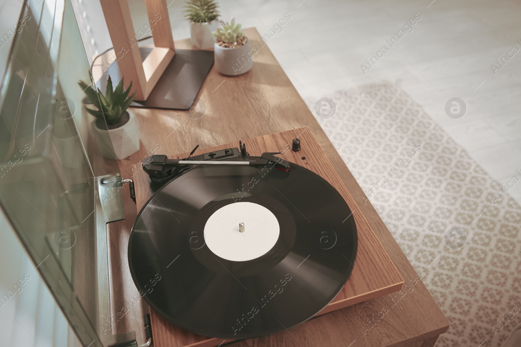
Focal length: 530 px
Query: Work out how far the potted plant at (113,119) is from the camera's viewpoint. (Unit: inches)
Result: 34.4 in
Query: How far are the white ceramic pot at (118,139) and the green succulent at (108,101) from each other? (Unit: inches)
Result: 2.6 in
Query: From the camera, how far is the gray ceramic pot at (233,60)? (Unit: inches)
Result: 42.7 in
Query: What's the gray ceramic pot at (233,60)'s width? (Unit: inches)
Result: 3.0 in
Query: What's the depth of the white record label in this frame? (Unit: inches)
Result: 26.5 in
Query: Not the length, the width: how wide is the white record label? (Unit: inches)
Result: 3.9 in
